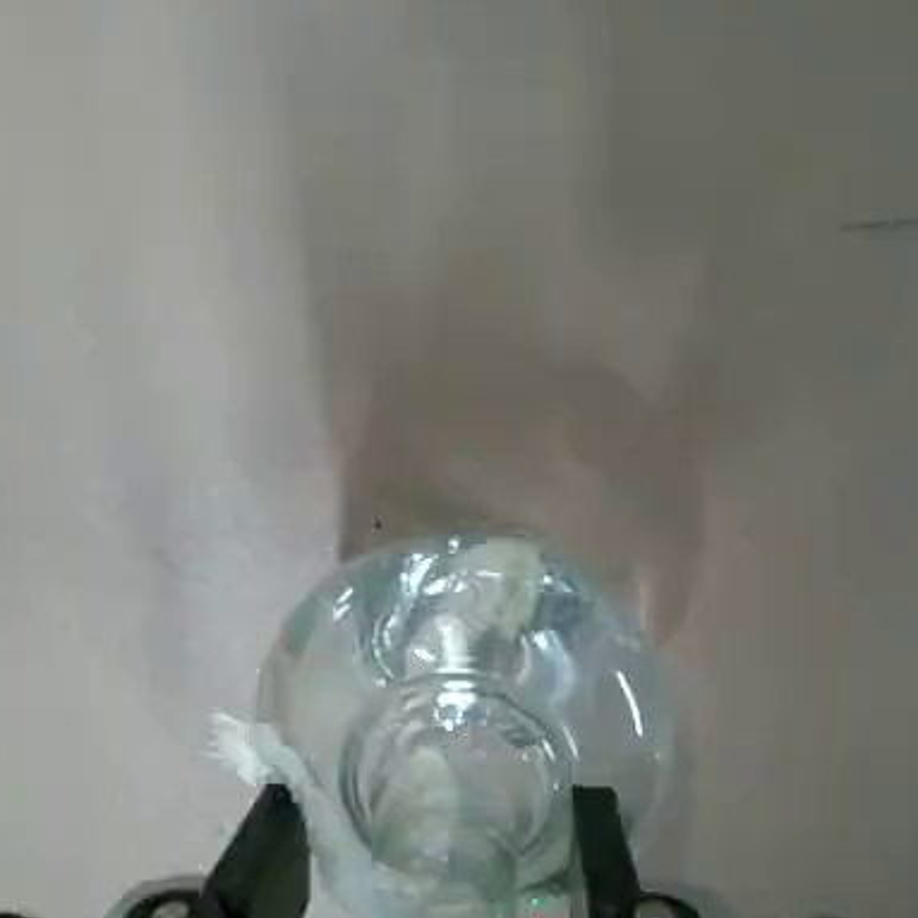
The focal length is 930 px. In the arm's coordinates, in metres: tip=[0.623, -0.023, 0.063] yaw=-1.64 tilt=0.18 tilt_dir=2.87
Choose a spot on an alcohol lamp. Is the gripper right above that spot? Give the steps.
Alcohol lamp: pixel (456, 746)
Where the gripper would land: (441, 830)
Offset right in the image ≈ 0.002 m
Offset up in the image ≈ 0.012 m
Image right, in the arm's axes = (cos(yaw), sin(yaw)) = (cos(-1.64), sin(-1.64)) = (-0.069, -0.998)
Image up, in the arm's axes = (-sin(yaw), cos(yaw)) = (0.998, -0.069)
Move = offset right × image right + offset up × image up = 0.002 × (-0.069, -0.998) + 0.012 × (0.998, -0.069) = (0.012, -0.003) m
New position = tip + move = (0.623, -0.023) + (0.012, -0.003) = (0.635, -0.026) m
Length of the move = √(0.012² + (-0.003)²) = 0.012 m
Lined up (within 0.02 m)? 0.012 < 0.02, so yes
